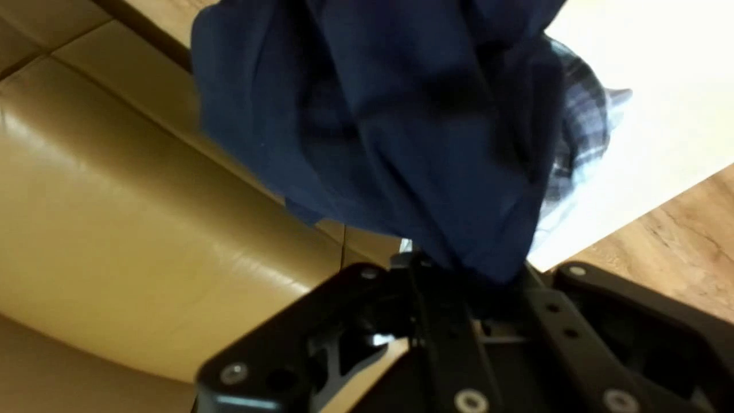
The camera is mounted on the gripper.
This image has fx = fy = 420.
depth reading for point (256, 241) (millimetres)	728
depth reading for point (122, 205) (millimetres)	642
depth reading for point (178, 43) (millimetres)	823
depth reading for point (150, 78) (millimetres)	734
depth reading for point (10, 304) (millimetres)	802
